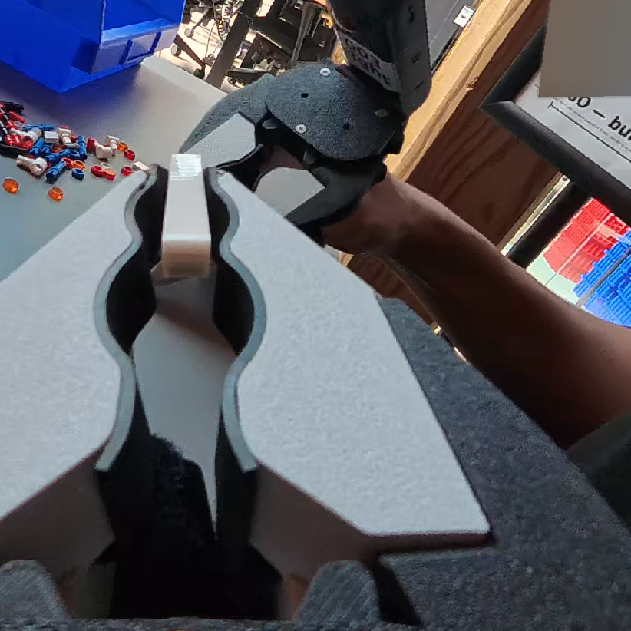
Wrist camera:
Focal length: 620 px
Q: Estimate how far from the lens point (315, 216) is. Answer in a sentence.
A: In camera coordinates, point (315, 216) has a depth of 0.298 metres.
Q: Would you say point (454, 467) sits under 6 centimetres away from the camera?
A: No
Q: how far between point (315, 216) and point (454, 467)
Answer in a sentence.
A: Point (315, 216) and point (454, 467) sit about 0.230 metres from each other.
